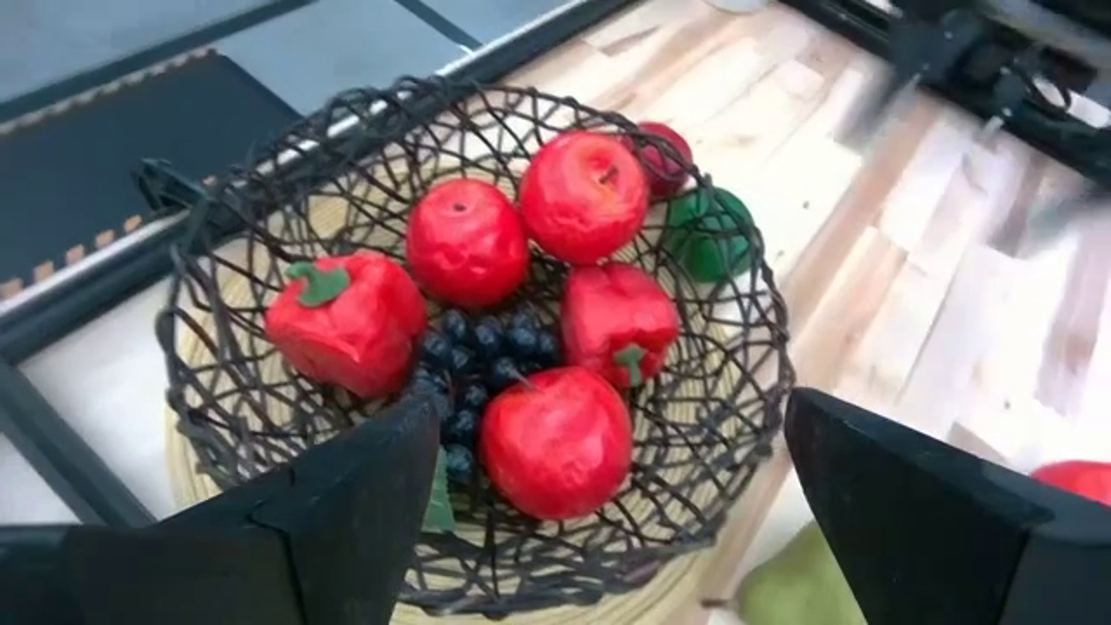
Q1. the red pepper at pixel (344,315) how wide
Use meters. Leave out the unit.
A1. 0.074

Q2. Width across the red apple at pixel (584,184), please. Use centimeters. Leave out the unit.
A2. 7.6

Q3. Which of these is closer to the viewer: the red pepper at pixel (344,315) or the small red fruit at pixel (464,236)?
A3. red pepper

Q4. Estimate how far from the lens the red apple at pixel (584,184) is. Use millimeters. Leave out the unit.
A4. 330

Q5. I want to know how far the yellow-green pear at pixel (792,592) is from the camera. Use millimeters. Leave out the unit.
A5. 300

